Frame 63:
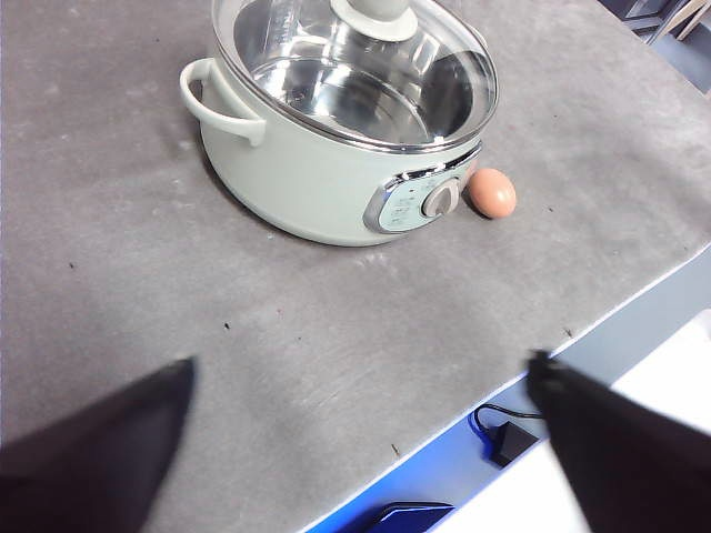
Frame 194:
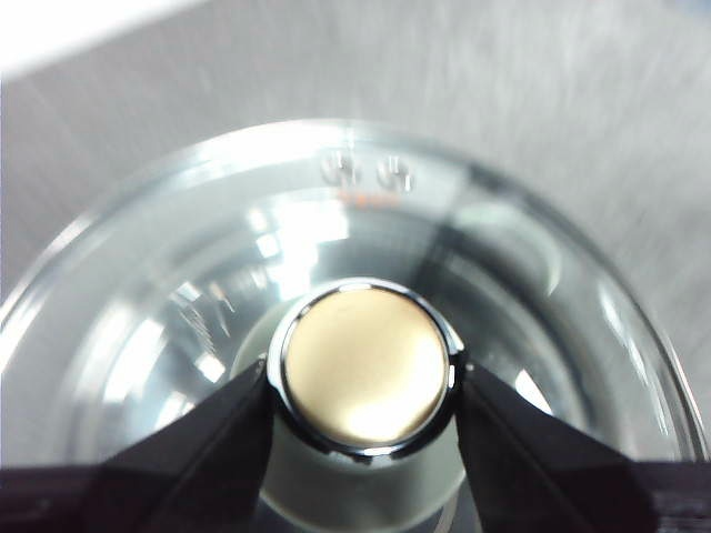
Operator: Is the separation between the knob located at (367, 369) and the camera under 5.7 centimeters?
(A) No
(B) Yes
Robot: (A) No
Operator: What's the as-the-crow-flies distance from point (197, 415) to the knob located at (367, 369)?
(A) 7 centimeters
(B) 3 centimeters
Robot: (B) 3 centimeters
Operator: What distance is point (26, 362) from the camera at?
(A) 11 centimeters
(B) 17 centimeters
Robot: (B) 17 centimeters
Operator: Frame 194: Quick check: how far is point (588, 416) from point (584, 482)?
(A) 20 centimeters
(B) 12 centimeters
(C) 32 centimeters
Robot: (B) 12 centimeters
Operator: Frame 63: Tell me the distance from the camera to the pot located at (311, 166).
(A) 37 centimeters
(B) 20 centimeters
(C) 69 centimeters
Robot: (A) 37 centimeters
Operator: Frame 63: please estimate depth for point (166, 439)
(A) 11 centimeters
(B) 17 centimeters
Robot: (A) 11 centimeters
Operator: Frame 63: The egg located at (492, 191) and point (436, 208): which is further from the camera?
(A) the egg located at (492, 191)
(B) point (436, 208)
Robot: (A) the egg located at (492, 191)
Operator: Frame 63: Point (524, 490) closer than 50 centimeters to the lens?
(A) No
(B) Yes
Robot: (B) Yes
